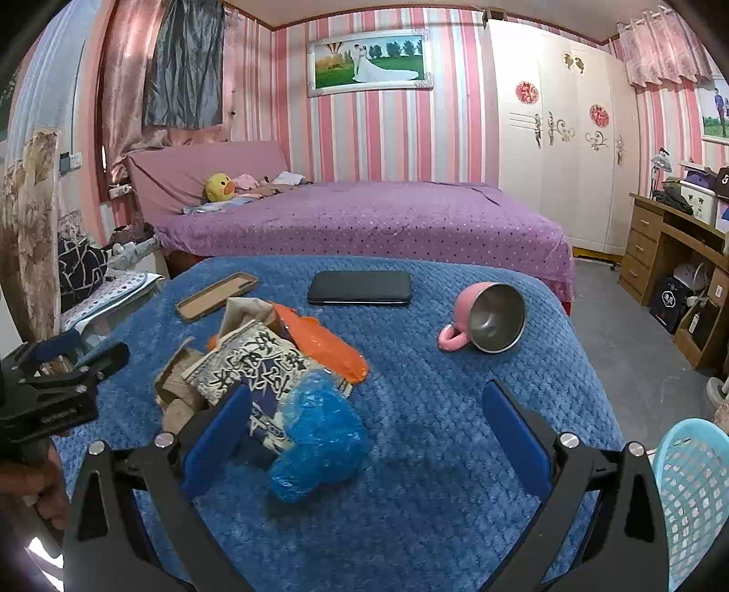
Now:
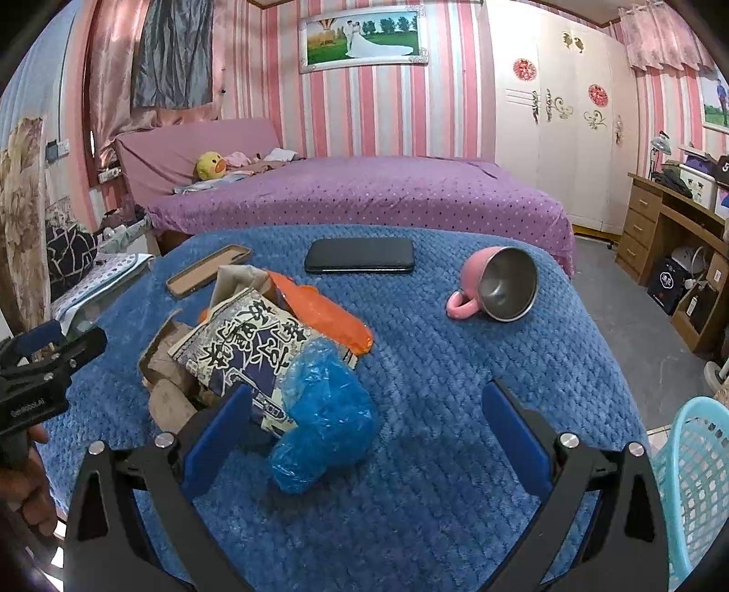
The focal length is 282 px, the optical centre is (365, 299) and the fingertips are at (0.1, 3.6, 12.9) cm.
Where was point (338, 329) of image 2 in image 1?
[336, 359]
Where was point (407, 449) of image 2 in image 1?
[394, 469]
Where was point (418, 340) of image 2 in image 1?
[409, 370]
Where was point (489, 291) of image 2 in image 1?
[479, 324]
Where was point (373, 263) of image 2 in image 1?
[372, 296]
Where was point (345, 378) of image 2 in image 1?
[338, 405]
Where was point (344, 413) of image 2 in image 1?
[335, 435]
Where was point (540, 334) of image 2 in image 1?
[526, 365]
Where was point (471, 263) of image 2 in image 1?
[463, 298]
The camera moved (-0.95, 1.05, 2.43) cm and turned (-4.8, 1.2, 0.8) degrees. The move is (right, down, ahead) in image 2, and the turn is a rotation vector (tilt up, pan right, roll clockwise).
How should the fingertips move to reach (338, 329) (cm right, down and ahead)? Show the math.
In image 1: (336, 359)
Lens distortion: small
Corrected for the turn = (336, 359) rotated by (4.8, -1.2, -0.8) degrees = (331, 335)
Disparity in x = 331 - 338 = -7 px, too small to triangulate
Depth: about 25.4 cm
Right of the camera = (x - centre x) * depth / focal length = (338 - 365) * 25.4 / 282 = -2.4 cm
Down from the camera = (y - centre y) * depth / focal length = (329 - 299) * 25.4 / 282 = 2.7 cm
From the fingertips = (right, down, depth) - fingertips = (-2.4, 2.7, 25.4) - (0.1, 3.6, 12.9) = (-2.5, -0.9, 12.5) cm
If I closed now, would that point be between the fingertips? no
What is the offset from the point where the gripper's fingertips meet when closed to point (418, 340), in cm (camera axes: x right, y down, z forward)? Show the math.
In image 1: (409, 370)
Lens distortion: too large to triangulate
Depth: about 26.2 cm
Right of the camera = (x - centre x) * depth / focal length = (418 - 365) * 26.2 / 282 = 4.9 cm
Down from the camera = (y - centre y) * depth / focal length = (340 - 299) * 26.2 / 282 = 3.8 cm
From the fingertips = (right, down, depth) - fingertips = (4.9, 3.8, 26.2) - (0.1, 3.6, 12.9) = (4.8, 0.2, 13.3) cm
If I closed now, would that point be between the fingertips? no
